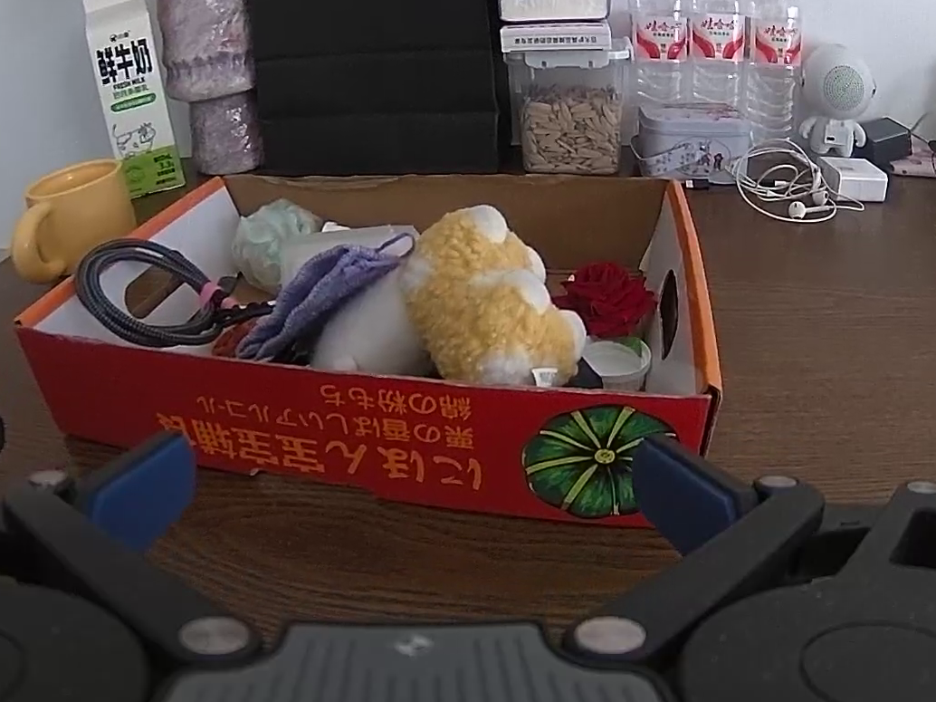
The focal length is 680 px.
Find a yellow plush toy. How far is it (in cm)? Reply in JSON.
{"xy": [486, 318], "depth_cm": 24.7}
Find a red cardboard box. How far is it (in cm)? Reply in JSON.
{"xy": [482, 448], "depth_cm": 24.9}
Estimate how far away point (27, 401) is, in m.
0.370
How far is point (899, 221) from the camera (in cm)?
48.9
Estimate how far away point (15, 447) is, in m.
0.329
